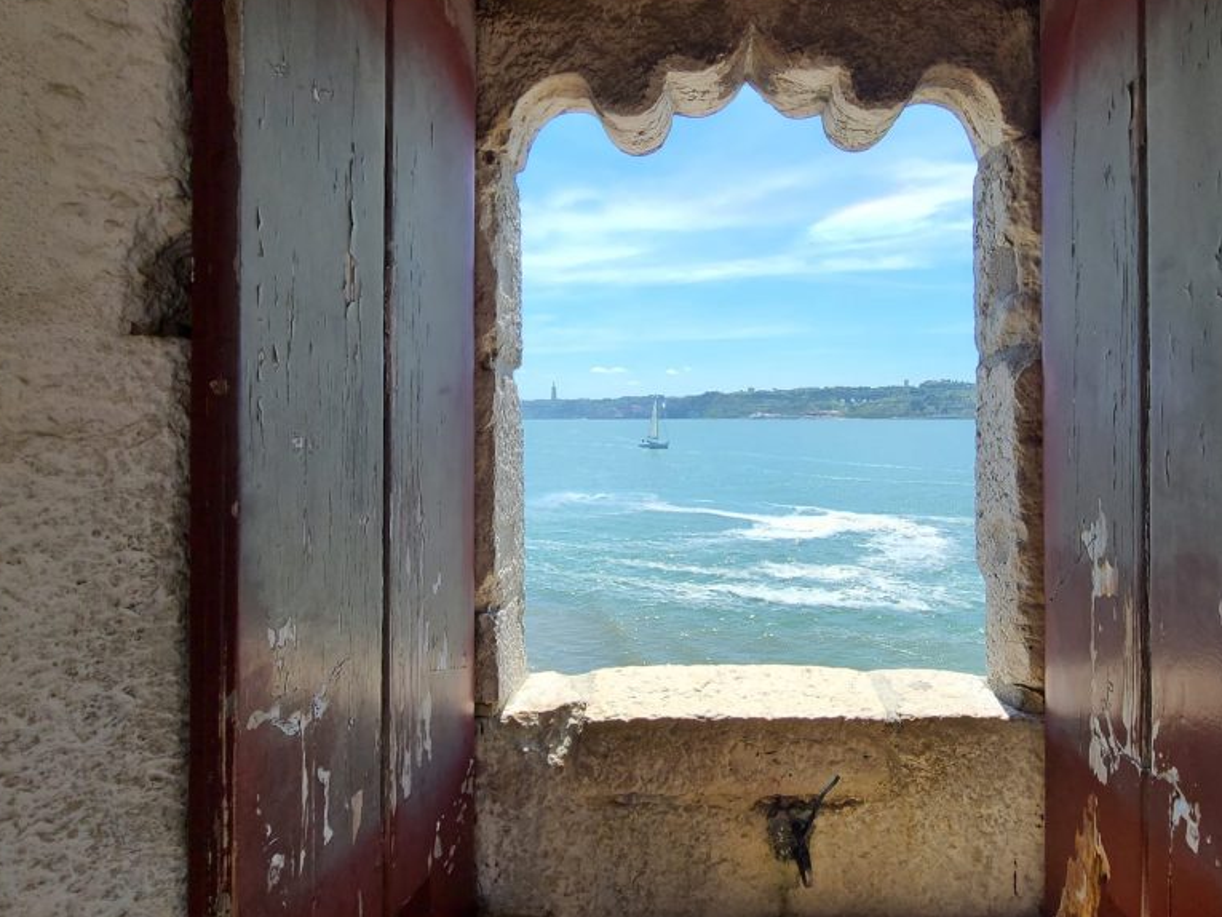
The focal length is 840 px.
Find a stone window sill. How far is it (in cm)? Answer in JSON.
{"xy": [757, 695], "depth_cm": 141.7}
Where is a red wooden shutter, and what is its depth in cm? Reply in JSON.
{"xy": [430, 443], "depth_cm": 117.6}
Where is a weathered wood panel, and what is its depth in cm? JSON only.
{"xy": [1098, 432], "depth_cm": 112.6}
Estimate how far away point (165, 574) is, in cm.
77.2
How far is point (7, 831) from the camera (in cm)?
72.6
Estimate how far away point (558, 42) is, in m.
1.365
